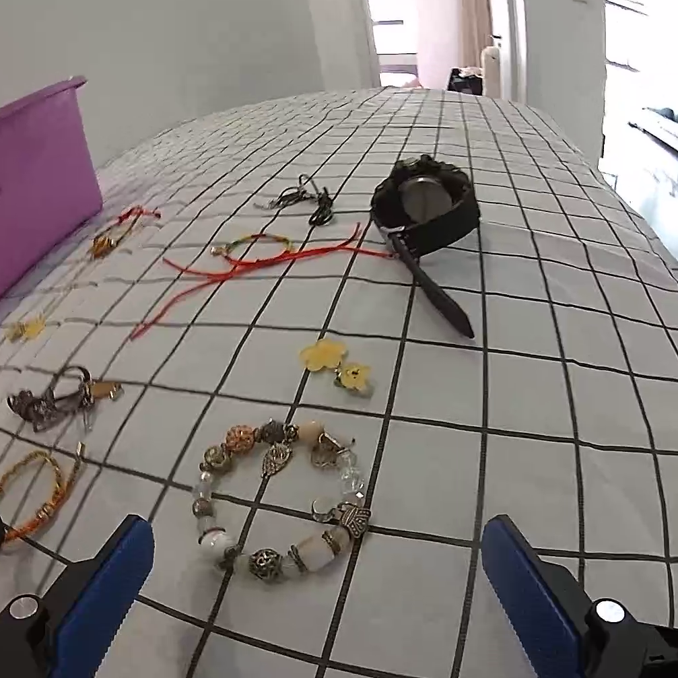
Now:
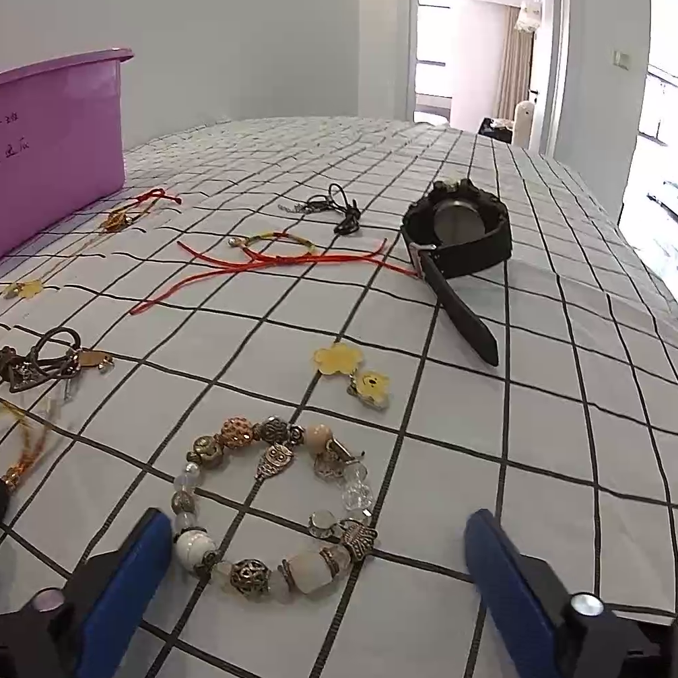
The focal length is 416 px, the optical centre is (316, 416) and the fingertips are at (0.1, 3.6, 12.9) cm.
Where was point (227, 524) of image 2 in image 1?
[242, 521]
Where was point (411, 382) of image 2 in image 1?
[392, 366]
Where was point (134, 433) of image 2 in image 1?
[152, 453]
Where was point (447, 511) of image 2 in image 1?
[434, 483]
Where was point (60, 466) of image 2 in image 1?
[93, 493]
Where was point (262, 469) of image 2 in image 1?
[266, 468]
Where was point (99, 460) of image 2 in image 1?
[126, 482]
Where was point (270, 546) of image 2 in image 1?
[281, 534]
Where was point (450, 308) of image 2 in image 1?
[424, 286]
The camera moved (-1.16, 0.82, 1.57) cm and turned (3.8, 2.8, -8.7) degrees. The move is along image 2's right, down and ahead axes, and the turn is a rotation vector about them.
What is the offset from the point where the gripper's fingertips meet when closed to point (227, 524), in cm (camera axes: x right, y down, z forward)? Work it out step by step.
In image 1: (242, 521)
Lens distortion: small
Corrected for the turn = (242, 521) rotated by (-3.8, -2.8, 8.7) degrees = (202, 538)
Disparity in x = 202 − 227 = -25 px
Pixels from centre = 202 − 316 = -114 px
Depth = (focal length × move right − pixels from centre × move ahead) / disparity = (416 × (-1.16) − (-114) × 1.57) / (-25) = (-482.56 − (-178.98)) / (-25) = -303.58 / (-25) = 12.1 cm
Right of the camera ≈ -2.7 cm
Down from the camera ≈ 3.3 cm
From the fingertips = (right, down, depth) − fingertips = (-2.7, 3.3, 12.1) − (0.1, 3.6, 12.9) = (-2.8, -0.3, -0.8) cm
Is that point where the fingertips would close? maybe
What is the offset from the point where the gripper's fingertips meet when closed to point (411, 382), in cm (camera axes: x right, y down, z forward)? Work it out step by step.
In image 1: (392, 366)
Lens distortion: small
Corrected for the turn = (392, 366) rotated by (-3.8, -2.8, 8.7) degrees = (375, 404)
Disparity in x = 375 − 411 = -36 px
Pixels from centre = 375 − 316 = 59 px
Depth = (focal length × move right − pixels from centre × move ahead) / disparity = (416 × (-1.16) − 59 × 1.57) / (-36) = (-482.56 − 92.63) / (-36) = -575.19 / (-36) = 16.0 cm
Right of the camera = (x − centre x) × depth / focal length = (411 − 316) × 16.0 / 416 = 3.7 cm
Down from the camera = (y − centre y) × depth / focal length = (382 − 416) × 16.0 / 416 = -1.3 cm
From the fingertips = (right, down, depth) − fingertips = (3.7, -1.3, 16.0) − (0.1, 3.6, 12.9) = (3.6, -4.9, 3.1) cm
Is that point where the fingertips would close? no
